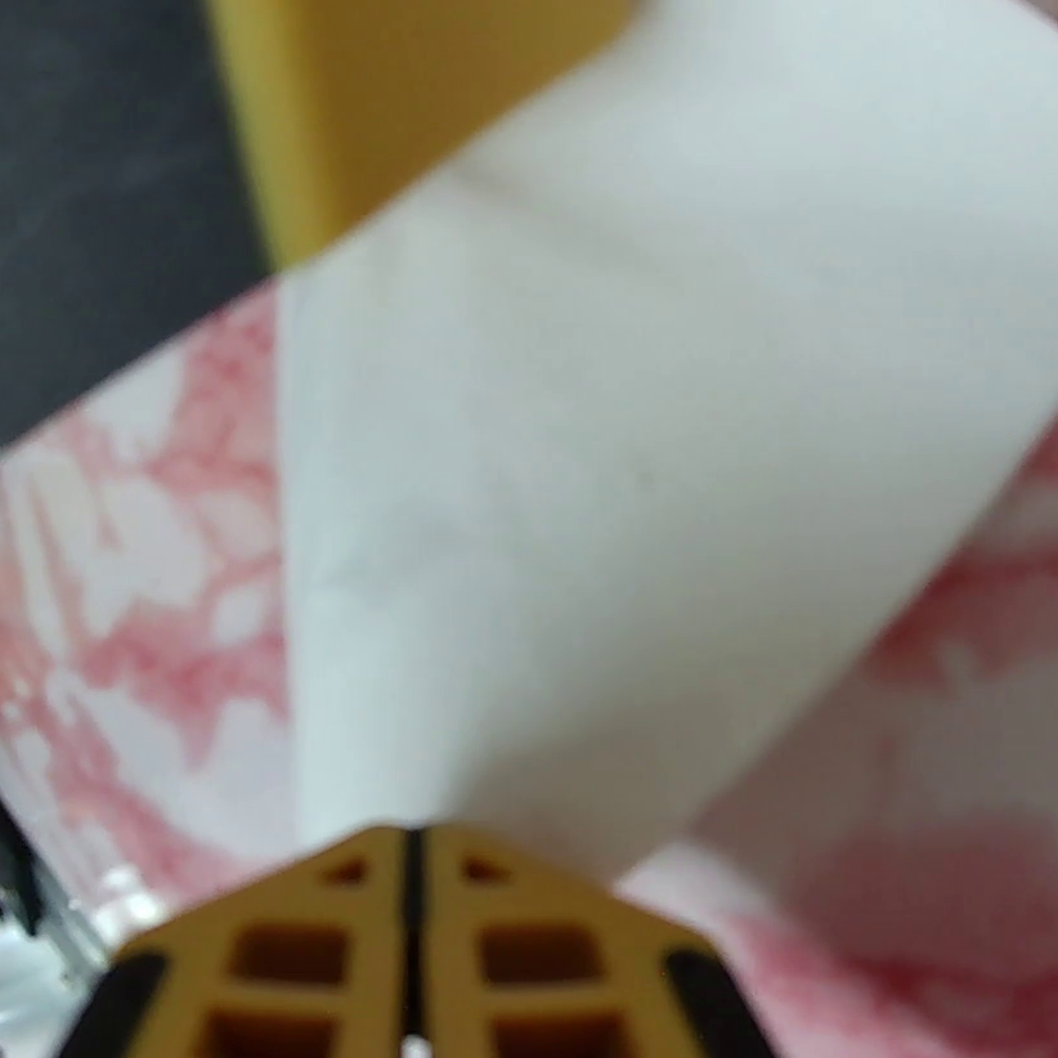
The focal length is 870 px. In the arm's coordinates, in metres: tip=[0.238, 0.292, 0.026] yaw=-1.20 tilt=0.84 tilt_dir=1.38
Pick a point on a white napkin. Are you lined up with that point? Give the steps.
White napkin: pixel (644, 407)
Spot straight below the gripper: (562, 798)
Gap right in the picture ≈ 0.010 m
Gap up in the picture ≈ 0.052 m
Picture right, in the arm's axes = (cos(yaw), sin(yaw)) = (cos(-1.20), sin(-1.20)) = (0.362, -0.932)
Picture up, in the arm's axes = (-sin(yaw), cos(yaw)) = (0.932, 0.362)
Move = gap right × picture right + gap up × picture up = 0.010 × (0.362, -0.932) + 0.052 × (0.932, 0.362) = (0.052, 0.010) m
Goal = tip + move = (0.238, 0.292) + (0.052, 0.010) = (0.290, 0.302) m
Length of the move = √(0.052² + 0.010²) = 0.053 m
Lined up (within 0.02 m)? 0.053 ≥ 0.02, so no
